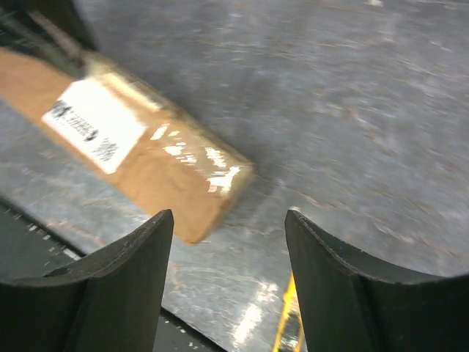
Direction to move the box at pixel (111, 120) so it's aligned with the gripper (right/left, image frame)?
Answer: right
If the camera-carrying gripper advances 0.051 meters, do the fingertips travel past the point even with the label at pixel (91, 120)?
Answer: nope
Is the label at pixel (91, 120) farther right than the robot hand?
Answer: nope
